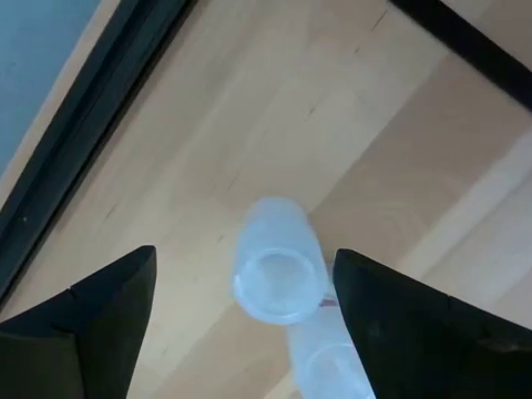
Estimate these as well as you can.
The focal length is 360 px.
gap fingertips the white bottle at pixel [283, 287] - 2 cm
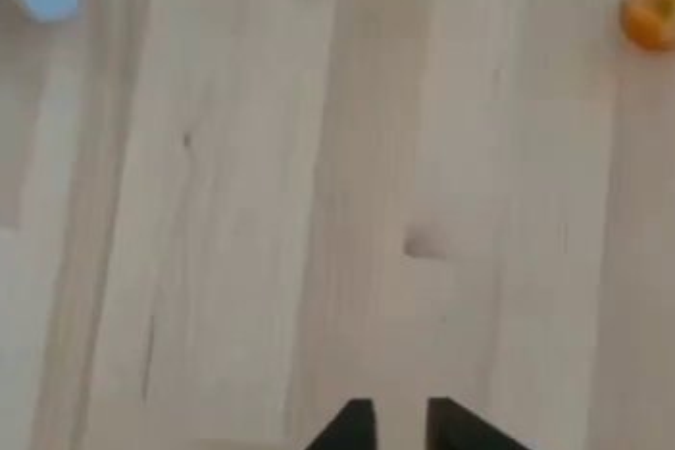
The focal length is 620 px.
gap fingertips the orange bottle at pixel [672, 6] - 27 cm
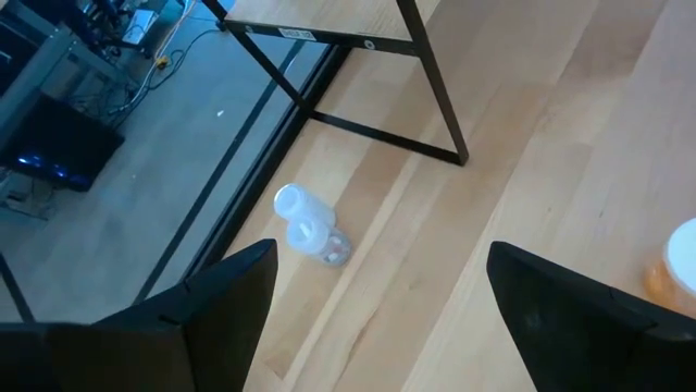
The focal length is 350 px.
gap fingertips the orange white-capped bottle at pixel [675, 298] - 22 cm
